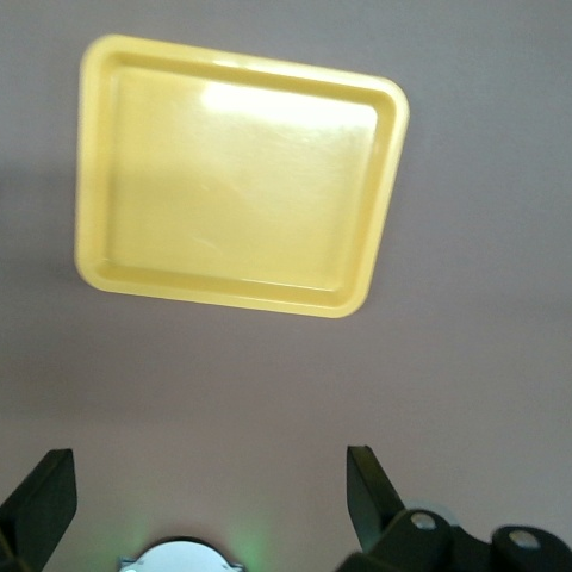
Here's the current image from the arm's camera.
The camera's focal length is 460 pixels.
Aligning the claw with the yellow tray near [237, 173] in the gripper frame takes 0.9 cm right and 14.6 cm up.
Looking through the camera, the yellow tray near [237, 173] is about 51.4 cm away.
